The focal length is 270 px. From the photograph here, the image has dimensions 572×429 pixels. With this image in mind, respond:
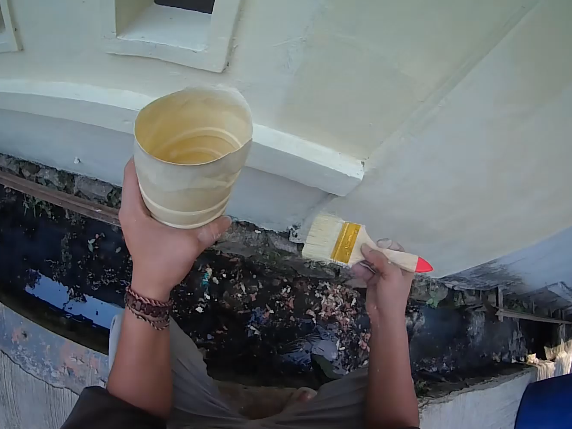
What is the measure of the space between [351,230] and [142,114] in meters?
0.320

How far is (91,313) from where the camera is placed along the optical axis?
73.1 cm

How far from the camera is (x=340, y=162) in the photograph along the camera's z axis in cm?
46.4

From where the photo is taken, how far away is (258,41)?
0.289 metres

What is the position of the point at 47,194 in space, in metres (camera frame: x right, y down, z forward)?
(-0.645, -0.067, 0.499)

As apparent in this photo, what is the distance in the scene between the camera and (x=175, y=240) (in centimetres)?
21.2

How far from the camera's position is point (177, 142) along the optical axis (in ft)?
0.754

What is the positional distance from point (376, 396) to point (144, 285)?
0.342 metres

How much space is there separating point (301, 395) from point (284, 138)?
0.668 metres

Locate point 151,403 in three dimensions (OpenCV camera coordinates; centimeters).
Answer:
(-14.9, 21.0, 21.0)

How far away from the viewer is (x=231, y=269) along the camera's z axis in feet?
3.242

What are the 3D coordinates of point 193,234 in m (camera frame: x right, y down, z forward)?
(-0.082, 0.017, 0.225)

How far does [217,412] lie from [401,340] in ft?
1.008

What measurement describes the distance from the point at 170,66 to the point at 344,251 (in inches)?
15.08

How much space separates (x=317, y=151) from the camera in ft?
1.489

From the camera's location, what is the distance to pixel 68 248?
29.99 inches

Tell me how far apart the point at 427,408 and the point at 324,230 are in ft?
3.048

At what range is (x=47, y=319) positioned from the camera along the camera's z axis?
48.6 centimetres

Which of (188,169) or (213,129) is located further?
(213,129)
